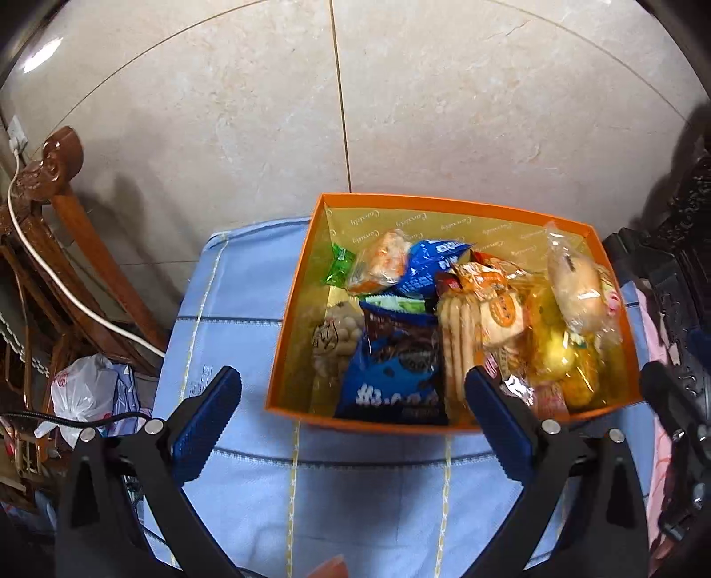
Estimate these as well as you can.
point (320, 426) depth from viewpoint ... 26 centimetres
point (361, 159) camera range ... 30 centimetres
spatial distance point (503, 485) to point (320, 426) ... 21 centimetres
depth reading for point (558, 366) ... 17 centimetres
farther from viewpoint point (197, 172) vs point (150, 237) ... point (150, 237)
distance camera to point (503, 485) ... 21 centimetres
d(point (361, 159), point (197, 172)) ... 23 centimetres
